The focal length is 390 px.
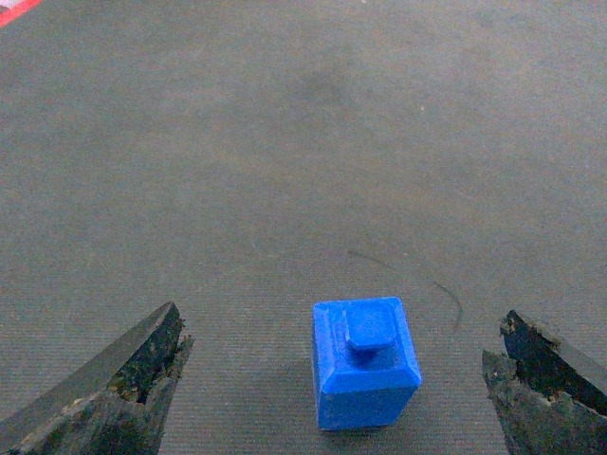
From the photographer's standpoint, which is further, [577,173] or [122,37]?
[122,37]

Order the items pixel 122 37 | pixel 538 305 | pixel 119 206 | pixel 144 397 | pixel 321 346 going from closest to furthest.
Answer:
pixel 144 397, pixel 321 346, pixel 538 305, pixel 119 206, pixel 122 37

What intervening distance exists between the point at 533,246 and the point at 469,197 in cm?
7.1

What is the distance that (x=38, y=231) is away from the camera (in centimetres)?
32.0

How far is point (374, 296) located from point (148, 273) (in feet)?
0.562

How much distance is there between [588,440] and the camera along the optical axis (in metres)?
0.070

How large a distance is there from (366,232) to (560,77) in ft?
1.452

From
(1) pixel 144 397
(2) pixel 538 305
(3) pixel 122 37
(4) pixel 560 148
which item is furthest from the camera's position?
(3) pixel 122 37

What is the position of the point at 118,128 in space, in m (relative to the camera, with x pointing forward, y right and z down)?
(0.431, -0.219, -0.124)

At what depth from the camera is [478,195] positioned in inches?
14.20

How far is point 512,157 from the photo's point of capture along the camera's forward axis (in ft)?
1.328

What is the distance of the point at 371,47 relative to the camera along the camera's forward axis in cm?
60.3

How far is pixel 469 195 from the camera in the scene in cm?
36.0

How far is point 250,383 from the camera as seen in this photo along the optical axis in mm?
236

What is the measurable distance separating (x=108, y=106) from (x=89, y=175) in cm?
14.0

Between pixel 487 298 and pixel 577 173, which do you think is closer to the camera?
pixel 487 298

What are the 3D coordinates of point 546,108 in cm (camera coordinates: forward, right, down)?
(48.2, 29.7, -16.4)

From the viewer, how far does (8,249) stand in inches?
12.02

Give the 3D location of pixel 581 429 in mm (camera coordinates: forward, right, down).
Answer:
(71, 50, 36)

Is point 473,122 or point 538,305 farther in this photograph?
point 473,122

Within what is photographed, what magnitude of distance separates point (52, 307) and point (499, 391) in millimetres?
290

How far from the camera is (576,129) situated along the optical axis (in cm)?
44.8

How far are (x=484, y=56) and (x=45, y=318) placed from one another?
2.143 ft
